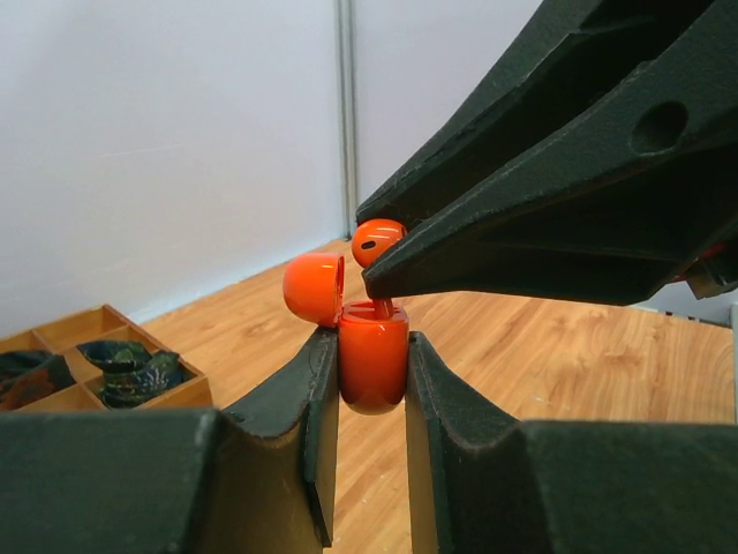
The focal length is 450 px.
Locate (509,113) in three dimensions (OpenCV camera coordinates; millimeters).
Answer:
(31, -40, 106)

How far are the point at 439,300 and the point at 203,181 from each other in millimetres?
425

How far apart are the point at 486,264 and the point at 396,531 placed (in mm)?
300

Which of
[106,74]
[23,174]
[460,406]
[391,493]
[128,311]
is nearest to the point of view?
[460,406]

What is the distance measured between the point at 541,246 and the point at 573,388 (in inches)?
17.87

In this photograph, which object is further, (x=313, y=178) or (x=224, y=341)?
(x=313, y=178)

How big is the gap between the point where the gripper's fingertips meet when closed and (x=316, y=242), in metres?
0.85

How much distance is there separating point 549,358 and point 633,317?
18.5 cm

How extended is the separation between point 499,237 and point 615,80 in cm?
4.4

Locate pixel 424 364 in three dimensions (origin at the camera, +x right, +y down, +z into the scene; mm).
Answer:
(12, 20, 108)

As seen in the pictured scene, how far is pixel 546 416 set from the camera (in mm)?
465

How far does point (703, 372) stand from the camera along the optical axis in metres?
0.53

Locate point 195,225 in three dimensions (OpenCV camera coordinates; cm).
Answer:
(-29.5, -9.0, 73.2)

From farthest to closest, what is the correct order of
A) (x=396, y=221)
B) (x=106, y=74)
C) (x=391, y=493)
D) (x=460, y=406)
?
1. (x=106, y=74)
2. (x=391, y=493)
3. (x=396, y=221)
4. (x=460, y=406)

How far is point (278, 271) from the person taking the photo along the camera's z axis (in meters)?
0.83

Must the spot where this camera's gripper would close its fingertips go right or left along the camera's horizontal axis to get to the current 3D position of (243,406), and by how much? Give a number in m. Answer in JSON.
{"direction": "left", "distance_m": 0.023}

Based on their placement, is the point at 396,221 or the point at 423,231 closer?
the point at 423,231

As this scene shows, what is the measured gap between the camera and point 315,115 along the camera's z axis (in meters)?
0.90

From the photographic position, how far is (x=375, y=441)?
0.44 meters

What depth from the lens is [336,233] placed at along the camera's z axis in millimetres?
1036

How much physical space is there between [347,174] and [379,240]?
0.91m

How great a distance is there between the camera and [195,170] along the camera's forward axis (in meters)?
0.71

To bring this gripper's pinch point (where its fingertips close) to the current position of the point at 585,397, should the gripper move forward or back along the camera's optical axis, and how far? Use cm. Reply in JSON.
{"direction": "forward", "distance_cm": 34.0}

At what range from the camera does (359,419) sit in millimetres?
466

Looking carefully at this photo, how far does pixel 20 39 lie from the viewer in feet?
1.64

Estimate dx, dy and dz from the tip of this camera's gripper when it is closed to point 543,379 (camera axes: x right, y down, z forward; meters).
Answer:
(0.195, 0.095, 0.372)

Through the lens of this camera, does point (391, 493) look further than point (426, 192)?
Yes
